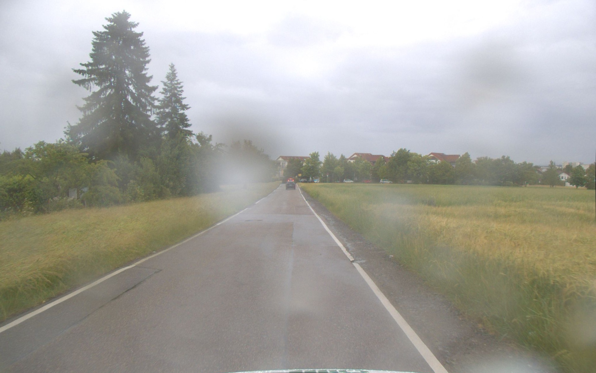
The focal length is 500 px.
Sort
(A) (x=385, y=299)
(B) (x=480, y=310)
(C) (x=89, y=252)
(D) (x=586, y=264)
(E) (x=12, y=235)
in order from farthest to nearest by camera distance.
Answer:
(E) (x=12, y=235) → (C) (x=89, y=252) → (A) (x=385, y=299) → (B) (x=480, y=310) → (D) (x=586, y=264)

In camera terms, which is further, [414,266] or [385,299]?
[414,266]

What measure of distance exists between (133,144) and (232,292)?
166 feet

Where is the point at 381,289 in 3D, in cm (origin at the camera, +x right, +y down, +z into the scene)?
(115, 148, 736)

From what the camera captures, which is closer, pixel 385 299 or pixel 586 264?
pixel 586 264

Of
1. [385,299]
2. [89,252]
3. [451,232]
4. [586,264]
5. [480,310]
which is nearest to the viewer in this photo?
[586,264]

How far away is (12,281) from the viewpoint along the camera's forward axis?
6.09m

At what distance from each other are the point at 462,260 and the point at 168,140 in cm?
5259

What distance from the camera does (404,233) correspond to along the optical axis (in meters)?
11.2

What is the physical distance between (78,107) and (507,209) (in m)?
43.4

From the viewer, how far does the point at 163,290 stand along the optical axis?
7.31 meters

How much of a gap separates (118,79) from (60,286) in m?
49.0

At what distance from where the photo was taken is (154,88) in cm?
5233

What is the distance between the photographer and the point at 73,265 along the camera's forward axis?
8.26m

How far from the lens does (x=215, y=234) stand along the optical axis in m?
16.0

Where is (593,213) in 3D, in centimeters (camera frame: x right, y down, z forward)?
(927, 92, 1600)

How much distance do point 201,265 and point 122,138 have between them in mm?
42831

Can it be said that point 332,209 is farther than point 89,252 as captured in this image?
Yes

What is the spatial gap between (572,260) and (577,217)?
1118cm

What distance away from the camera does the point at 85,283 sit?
846cm

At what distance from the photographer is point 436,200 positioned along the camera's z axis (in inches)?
861

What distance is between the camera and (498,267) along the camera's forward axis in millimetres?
6523

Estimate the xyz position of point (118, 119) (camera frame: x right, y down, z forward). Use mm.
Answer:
(-19131, -6295, 52056)
